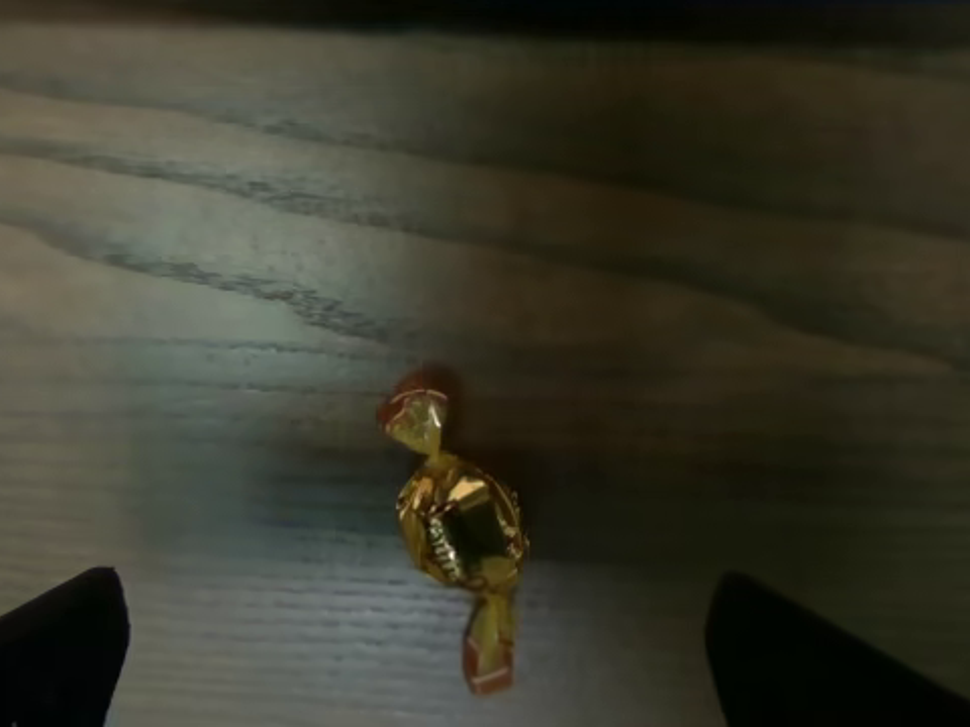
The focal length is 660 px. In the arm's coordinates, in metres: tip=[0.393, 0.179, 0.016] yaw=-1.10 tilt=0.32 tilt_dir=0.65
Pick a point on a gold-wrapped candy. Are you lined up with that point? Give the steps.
Gold-wrapped candy: at (457, 530)
Spot straight below the gripper: (432, 522)
Gap right in the picture ≈ 0.005 m
Gap up in the picture ≈ -0.001 m
Picture right, in the arm's axes = (cos(yaw), sin(yaw)) = (cos(-1.10), sin(-1.10)) = (0.454, -0.891)
Picture up, in the arm's axes = (-sin(yaw), cos(yaw)) = (0.891, 0.454)
Move = gap right · picture right + gap up · picture up = 0.005 · (0.454, -0.891) + (-0.001) · (0.891, 0.454) = (0.001, -0.005) m
New position = tip + move = (0.393, 0.179) + (0.001, -0.005) = (0.394, 0.174) m
Distance to move = √(0.001² + (-0.005)²) = 0.005 m
Lined up (within 0.02 m)? 0.005 < 0.02, so yes
